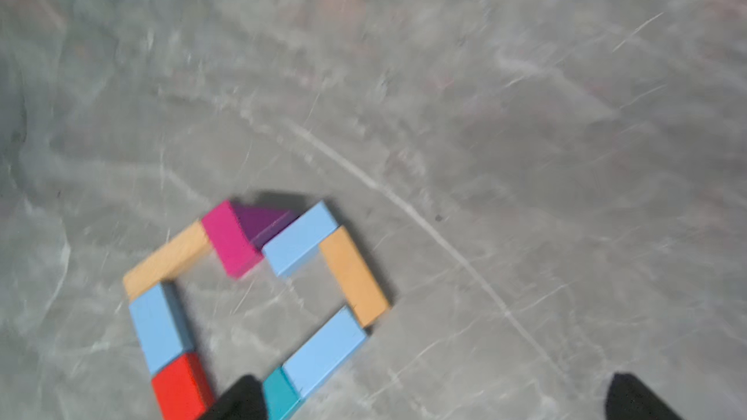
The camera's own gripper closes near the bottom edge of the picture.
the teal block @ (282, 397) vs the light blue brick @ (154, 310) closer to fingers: teal block
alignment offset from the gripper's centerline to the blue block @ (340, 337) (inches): left: 2.3 and down: 5.7
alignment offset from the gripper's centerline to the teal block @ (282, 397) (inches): left: 3.9 and down: 6.8
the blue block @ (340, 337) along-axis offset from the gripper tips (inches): 6.0
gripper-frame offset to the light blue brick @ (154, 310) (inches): left: 8.5, down: 5.7 and forward: 7.0
